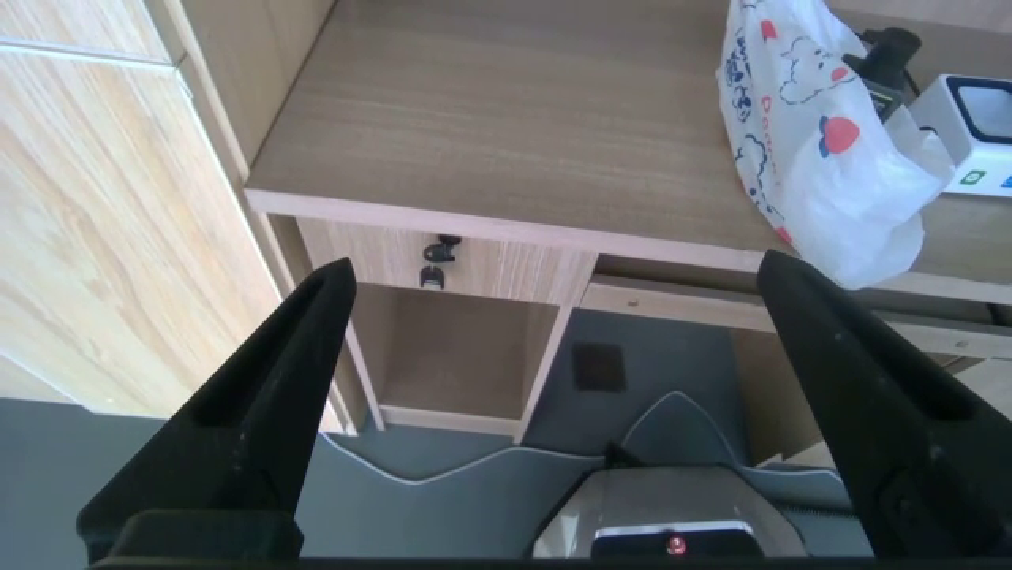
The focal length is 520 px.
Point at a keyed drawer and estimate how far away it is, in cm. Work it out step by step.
Position in the image: (500, 269)
Edge pixels: (307, 247), (587, 279)
Size in pixels = sqrt((587 - 307)^2 + (279 - 247)^2) = 282 px
Physical size ≈ 28.7 cm
Distance from the camera = focal length * physical size / size in pixels = 520 * 28.7 / 282 = 52.9 cm
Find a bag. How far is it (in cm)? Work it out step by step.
Position in the image: (842, 173)
Edge pixels: (747, 192), (869, 94)
Size in pixels = sqrt((869 - 747)^2 + (192 - 94)^2) = 156 px
Physical size ≈ 12.5 cm
Distance from the camera = focal length * physical size / size in pixels = 520 * 12.5 / 156 = 41.7 cm
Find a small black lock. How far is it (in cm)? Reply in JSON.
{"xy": [434, 277], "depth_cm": 51.4}
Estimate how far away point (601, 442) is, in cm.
108.4
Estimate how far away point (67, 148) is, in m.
0.421
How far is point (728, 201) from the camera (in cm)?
49.5
